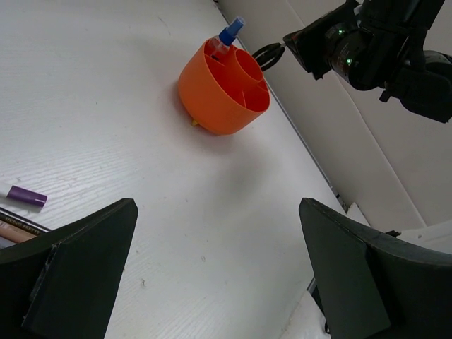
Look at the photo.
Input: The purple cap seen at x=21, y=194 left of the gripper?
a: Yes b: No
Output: a
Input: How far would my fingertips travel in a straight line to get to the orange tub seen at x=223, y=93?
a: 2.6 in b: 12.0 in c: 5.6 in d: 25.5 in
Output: b
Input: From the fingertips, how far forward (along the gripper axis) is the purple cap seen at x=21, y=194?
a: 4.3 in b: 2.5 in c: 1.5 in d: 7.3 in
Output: b
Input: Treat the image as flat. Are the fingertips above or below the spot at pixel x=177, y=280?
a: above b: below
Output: a
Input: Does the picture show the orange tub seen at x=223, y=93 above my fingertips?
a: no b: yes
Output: b
